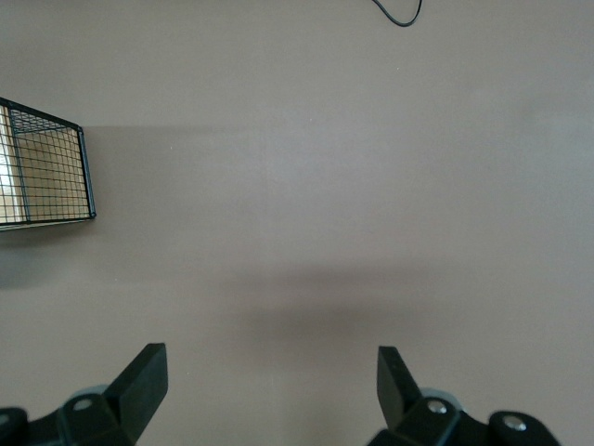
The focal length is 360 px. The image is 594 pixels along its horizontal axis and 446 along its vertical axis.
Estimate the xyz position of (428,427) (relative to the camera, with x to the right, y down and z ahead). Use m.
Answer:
(0.035, 0.055, 0.096)

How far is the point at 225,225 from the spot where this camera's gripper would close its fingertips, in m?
0.456

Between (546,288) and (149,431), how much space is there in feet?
2.383

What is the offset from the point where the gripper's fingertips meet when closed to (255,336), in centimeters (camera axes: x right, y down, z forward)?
(-6.4, 13.2, 44.9)

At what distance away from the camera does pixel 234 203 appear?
60.0 cm

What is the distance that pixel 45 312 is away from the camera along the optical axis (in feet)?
2.026

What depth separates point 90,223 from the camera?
60.7 cm

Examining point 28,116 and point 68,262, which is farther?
point 68,262

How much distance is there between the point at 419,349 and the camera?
609 mm

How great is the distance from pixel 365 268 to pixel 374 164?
0.563 feet

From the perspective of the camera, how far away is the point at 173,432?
2.054 ft

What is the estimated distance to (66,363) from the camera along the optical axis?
62.2cm

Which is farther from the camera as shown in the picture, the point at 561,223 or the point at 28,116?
the point at 561,223

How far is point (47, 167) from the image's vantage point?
0.586 meters

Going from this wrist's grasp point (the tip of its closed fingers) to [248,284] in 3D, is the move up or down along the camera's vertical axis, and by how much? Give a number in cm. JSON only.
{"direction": "down", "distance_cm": 4.2}

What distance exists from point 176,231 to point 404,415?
1.808ft

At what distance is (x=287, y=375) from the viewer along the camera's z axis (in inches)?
24.24

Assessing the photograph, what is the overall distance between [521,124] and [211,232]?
54.2 cm

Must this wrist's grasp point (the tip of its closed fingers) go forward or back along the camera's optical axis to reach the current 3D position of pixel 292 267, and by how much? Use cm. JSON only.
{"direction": "forward", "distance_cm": 44.0}

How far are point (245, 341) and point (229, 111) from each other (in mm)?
388

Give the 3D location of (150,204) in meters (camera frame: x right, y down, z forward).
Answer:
(-0.250, -0.033, 0.603)

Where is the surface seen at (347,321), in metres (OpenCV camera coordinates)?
(0.082, 0.163, 0.608)

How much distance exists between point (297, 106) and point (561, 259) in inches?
20.01

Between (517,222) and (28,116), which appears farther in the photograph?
(517,222)

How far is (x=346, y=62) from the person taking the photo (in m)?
0.582
